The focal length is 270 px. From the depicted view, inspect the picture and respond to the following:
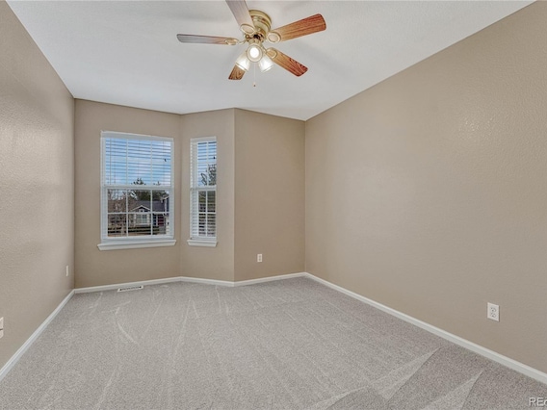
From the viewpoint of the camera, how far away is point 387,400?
1.61 metres

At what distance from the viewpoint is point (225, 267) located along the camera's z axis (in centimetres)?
396

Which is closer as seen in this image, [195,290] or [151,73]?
[151,73]

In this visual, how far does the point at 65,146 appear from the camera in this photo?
10.5ft

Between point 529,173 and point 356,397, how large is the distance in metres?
1.91

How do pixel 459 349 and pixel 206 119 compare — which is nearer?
pixel 459 349

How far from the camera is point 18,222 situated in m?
2.13

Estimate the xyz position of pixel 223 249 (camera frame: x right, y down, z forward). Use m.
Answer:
(-0.73, 0.67, 3.97)

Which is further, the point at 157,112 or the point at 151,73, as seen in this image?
the point at 157,112

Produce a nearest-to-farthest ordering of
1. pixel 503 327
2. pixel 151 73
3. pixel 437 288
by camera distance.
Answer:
pixel 503 327
pixel 437 288
pixel 151 73

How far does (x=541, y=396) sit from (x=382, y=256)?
156 cm

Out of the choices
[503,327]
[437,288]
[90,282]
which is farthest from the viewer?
[90,282]

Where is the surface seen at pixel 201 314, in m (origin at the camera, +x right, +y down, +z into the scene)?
(-0.78, 1.20, 2.94)

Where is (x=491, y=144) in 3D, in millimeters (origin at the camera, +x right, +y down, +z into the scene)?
(1696, -467, 1999)

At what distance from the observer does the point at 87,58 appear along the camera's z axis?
2598mm

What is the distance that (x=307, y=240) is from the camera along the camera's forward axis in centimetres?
439

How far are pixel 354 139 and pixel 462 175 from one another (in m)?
1.44

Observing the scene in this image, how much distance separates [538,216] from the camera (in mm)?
1749

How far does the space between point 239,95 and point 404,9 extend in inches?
83.3

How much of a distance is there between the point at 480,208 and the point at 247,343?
2.24 m

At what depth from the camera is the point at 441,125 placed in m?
2.37

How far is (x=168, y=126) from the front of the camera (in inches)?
162

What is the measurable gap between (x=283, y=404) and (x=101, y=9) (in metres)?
2.94
